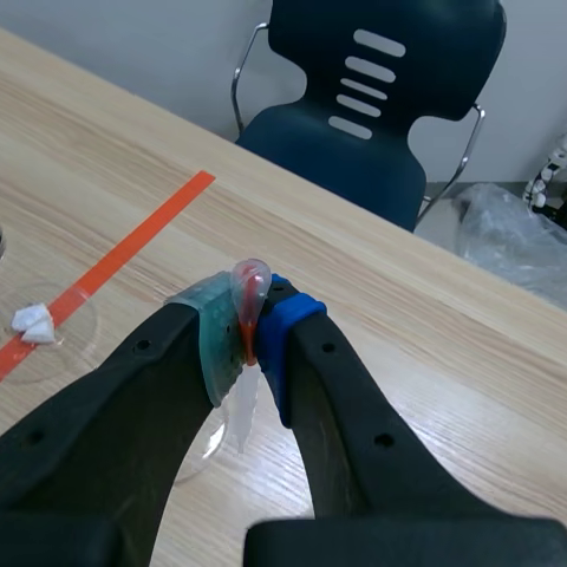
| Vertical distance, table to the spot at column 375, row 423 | 29.0 cm |
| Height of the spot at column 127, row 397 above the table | 27.8 cm |
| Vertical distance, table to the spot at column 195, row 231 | 0.0 cm |
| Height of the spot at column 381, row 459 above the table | 29.4 cm |
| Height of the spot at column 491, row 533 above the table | 31.0 cm |
